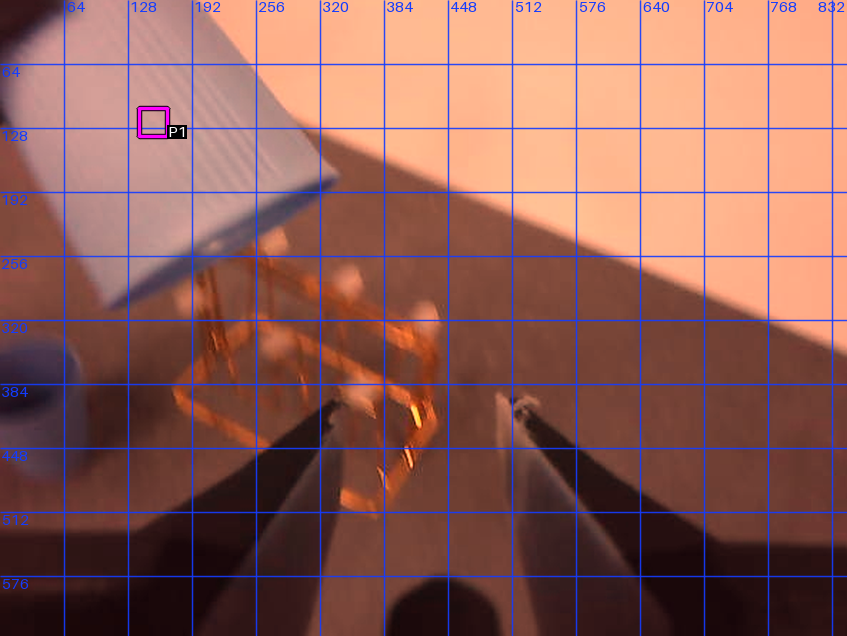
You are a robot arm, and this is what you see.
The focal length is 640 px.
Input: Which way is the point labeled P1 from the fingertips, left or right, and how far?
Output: left: 9.1cm
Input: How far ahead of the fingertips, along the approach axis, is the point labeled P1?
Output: about 10.2cm
